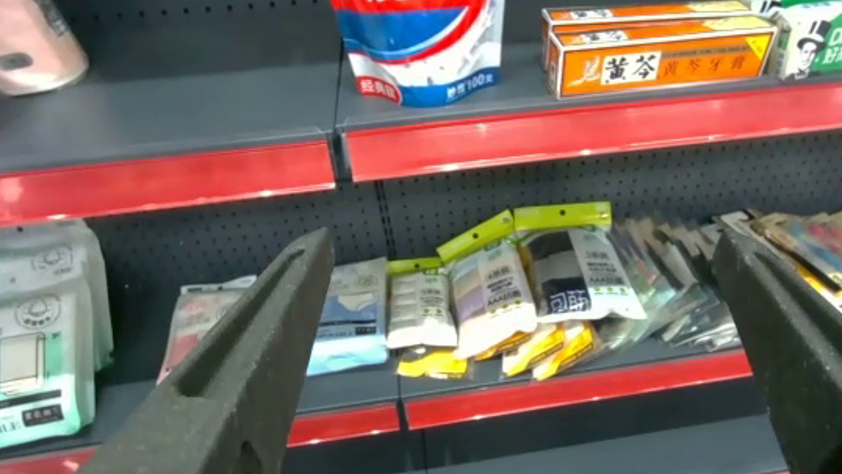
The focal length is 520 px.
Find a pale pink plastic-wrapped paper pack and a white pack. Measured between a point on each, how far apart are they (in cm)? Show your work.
Pale pink plastic-wrapped paper pack: pixel (33, 53), depth ≈ 46.8 cm
White pack: pixel (36, 321), depth ≈ 70.5 cm
Difference in the image plane ≈ 33.1 cm
Depth difference = 70.5 - 46.8 = 23.7 cm
Distance = √(difference in the image plane² + depth difference²) = √(33.1² + 23.7²) = 40.7 cm
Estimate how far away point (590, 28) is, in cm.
43.3
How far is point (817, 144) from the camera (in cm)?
88.3
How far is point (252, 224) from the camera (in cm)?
80.3
